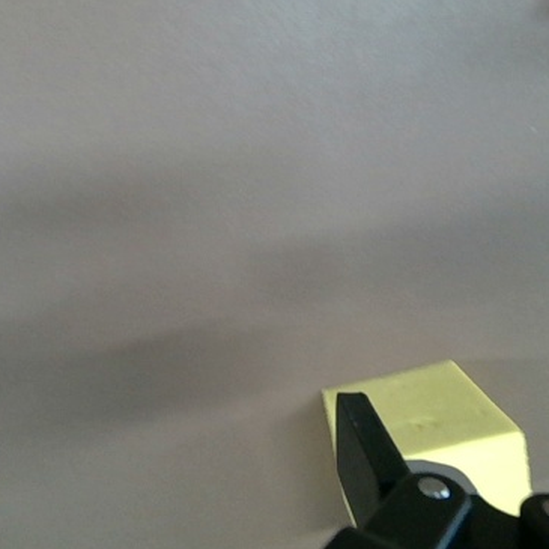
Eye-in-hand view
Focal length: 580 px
does the gripper's pointing line pass within 5 cm of the yellow block seen at (438, 417)
Yes or no?
No.
For this image, determine the depth of the yellow block seen at (438, 417). Measure in cm.
About 23.6 cm.
